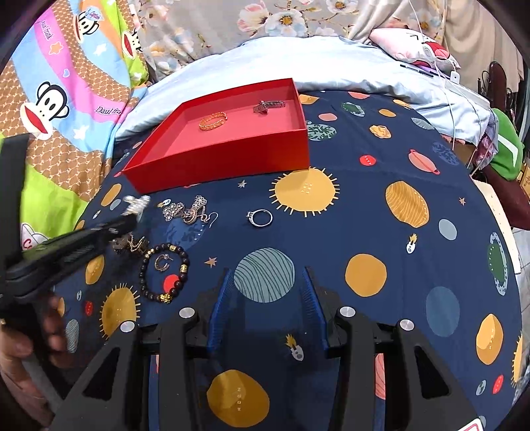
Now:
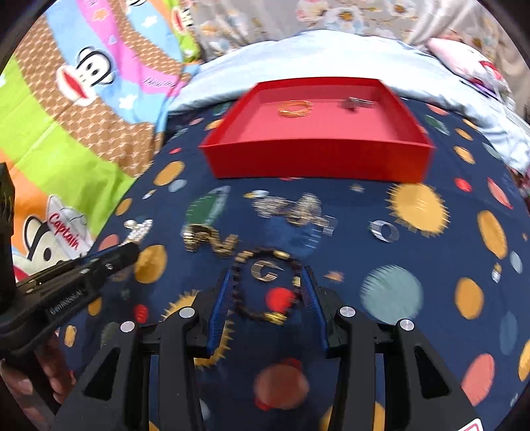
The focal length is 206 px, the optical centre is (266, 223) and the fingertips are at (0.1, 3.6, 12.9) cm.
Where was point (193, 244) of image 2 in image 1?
[120, 249]
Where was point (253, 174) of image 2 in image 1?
[165, 186]
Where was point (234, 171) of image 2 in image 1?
[151, 186]
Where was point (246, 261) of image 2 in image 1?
[150, 257]
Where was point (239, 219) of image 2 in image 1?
[151, 225]
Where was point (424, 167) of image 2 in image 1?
[307, 152]
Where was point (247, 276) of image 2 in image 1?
[150, 268]
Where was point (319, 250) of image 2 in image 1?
[200, 241]
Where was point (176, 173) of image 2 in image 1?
[116, 194]
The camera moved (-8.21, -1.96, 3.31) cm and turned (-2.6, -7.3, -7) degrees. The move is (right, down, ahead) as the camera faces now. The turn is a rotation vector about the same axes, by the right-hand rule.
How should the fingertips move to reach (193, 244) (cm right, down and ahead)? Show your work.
Same point in image 1: (120, 249)
Lens distortion: too large to triangulate
Depth by eye ≈ 19.8 cm
Right of the camera ≈ -7.3 cm
Down from the camera ≈ 2.2 cm
From the fingertips = (right, down, depth) - fingertips = (-7.3, 2.2, 19.8) - (0.1, 3.6, 12.9) = (-7.4, -1.4, 6.9) cm
Between the fingers? no
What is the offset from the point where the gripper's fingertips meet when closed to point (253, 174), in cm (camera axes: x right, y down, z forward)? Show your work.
Same point in image 1: (165, 186)
Lens distortion: too large to triangulate
Depth by eye ≈ 22.6 cm
Right of the camera = (x - centre x) · depth / focal length = (253 - 266) · 22.6 / 206 = -1.4 cm
Down from the camera = (y - centre y) · depth / focal length = (174 - 223) · 22.6 / 206 = -5.4 cm
From the fingertips = (right, down, depth) - fingertips = (-1.4, -5.4, 22.6) - (0.1, 3.6, 12.9) = (-1.5, -9.0, 9.7) cm
Between the fingers? no
